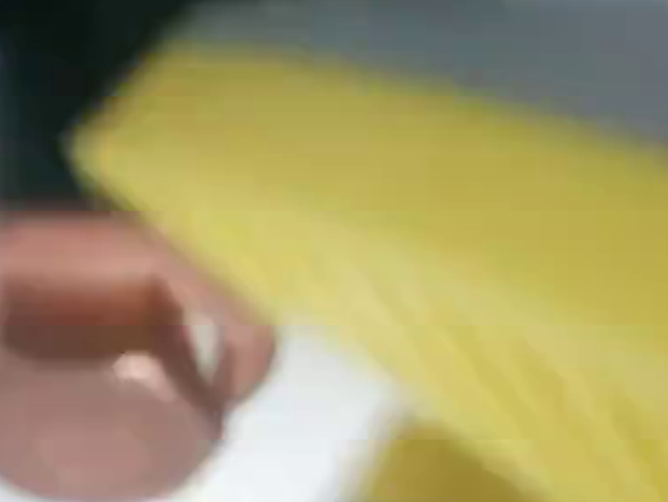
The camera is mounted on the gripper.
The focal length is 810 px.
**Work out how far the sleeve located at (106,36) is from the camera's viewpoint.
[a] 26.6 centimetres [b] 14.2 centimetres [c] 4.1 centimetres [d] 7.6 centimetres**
[d]

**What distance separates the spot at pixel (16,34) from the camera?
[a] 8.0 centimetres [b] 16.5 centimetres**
[a]

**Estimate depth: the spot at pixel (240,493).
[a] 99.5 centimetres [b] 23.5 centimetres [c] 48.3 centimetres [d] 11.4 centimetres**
[b]

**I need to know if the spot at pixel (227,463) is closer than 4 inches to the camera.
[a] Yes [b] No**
[b]

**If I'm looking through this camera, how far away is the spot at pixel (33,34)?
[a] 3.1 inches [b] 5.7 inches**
[a]

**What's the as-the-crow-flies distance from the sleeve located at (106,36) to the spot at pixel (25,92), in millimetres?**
9 millimetres

